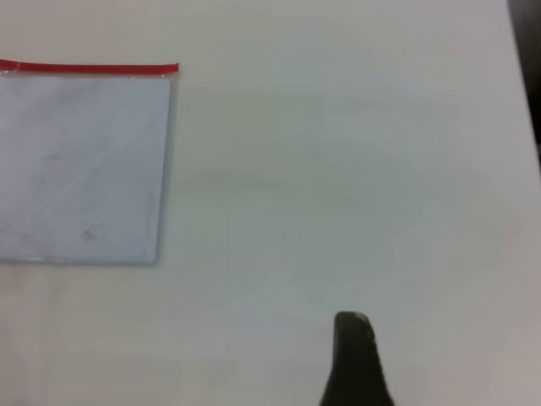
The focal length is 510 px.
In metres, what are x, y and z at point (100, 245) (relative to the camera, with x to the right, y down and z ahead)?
(-0.165, 0.038, 0.516)

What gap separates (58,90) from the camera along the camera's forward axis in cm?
58.8

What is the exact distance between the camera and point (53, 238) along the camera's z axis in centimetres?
51.9

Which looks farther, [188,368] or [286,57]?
[286,57]

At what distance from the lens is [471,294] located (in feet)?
1.630

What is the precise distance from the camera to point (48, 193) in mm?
538

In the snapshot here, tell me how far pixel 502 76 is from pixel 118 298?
0.487 meters

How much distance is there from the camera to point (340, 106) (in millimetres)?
581

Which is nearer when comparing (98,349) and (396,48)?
(98,349)

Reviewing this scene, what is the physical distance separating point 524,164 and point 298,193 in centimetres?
24.2

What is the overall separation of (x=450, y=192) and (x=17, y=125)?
47.2 cm

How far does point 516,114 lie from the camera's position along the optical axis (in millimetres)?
576

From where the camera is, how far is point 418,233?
0.521 metres

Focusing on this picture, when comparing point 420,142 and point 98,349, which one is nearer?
point 98,349

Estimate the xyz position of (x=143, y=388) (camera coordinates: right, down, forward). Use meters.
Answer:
(-0.110, 0.163, 0.465)

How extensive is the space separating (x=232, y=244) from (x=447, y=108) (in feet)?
0.937

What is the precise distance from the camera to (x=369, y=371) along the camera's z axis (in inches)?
3.84
